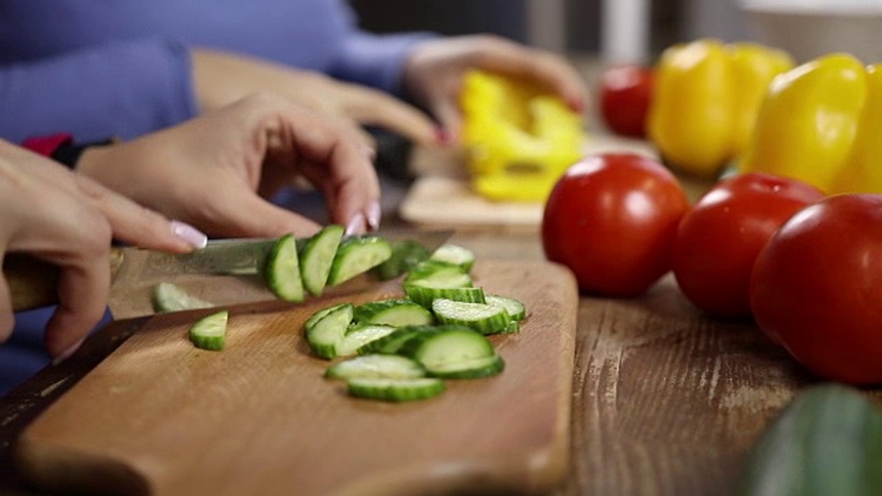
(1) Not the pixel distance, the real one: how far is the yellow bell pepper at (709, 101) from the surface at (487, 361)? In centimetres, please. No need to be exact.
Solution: Somewhere around 47 cm.
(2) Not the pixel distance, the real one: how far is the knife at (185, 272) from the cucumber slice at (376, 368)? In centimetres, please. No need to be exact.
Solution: Somewhere around 12 cm.
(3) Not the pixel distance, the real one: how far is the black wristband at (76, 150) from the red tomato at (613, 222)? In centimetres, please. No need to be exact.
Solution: Somewhere around 28 cm.
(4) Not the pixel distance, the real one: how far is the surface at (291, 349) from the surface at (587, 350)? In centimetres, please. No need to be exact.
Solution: Somewhere around 14 cm.
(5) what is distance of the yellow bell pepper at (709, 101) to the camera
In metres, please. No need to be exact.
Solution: It's 1.08 m away.
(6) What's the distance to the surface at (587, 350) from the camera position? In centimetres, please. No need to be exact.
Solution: I'd say 73 cm.
